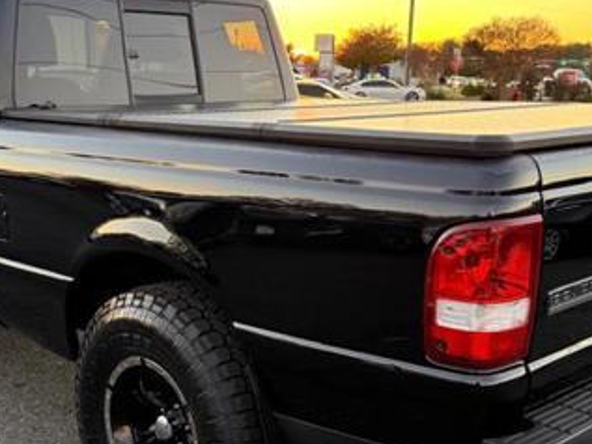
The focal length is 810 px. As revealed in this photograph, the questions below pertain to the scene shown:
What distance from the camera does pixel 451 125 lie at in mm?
2277

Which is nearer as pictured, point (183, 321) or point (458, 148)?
point (458, 148)

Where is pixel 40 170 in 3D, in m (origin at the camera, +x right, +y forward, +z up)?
(-0.89, 2.80, 0.18)

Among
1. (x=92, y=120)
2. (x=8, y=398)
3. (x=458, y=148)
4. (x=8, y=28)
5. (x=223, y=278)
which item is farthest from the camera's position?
(x=8, y=398)

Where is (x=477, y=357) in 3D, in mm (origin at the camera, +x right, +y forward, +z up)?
(404, 1816, -303)

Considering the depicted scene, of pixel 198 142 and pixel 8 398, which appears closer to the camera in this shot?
pixel 198 142

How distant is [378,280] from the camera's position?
1.89 m

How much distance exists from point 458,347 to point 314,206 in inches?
19.1

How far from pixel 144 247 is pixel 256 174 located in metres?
0.50

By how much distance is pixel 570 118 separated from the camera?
2449 mm

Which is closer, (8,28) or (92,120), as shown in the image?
(92,120)

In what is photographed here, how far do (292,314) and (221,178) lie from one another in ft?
1.43

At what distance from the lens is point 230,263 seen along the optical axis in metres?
2.19

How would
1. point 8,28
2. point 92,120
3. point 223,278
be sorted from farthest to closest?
point 8,28 → point 92,120 → point 223,278

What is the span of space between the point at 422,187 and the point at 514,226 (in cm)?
22

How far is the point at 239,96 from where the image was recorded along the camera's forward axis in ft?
13.7

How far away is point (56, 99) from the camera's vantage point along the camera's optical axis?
3.35 meters

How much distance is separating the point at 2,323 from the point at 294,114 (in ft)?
5.03

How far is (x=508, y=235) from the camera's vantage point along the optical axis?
5.84ft

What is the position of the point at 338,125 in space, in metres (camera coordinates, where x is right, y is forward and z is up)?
(0.11, 2.20, 0.26)

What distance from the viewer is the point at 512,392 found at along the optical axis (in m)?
1.85

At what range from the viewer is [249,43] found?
4.30 metres

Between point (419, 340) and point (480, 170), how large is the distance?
0.41 m
